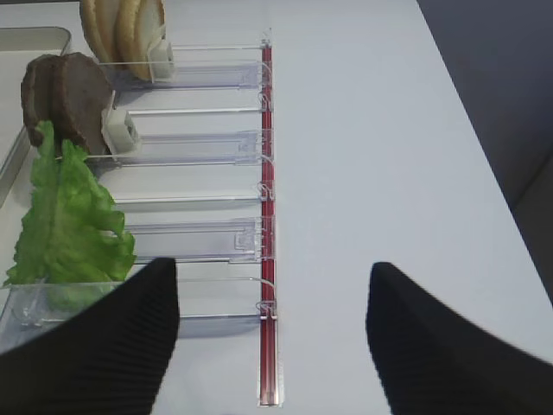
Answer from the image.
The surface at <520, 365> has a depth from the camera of 69 mm.
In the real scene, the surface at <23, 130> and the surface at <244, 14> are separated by 297 mm, point to point.
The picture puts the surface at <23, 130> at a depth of 404 mm.
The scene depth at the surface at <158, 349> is 104 mm.
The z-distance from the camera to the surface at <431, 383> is 79 mm.
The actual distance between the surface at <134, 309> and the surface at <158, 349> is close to 21 mm.
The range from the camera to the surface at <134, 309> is 89 mm.
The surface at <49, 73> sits 316 mm from the camera.
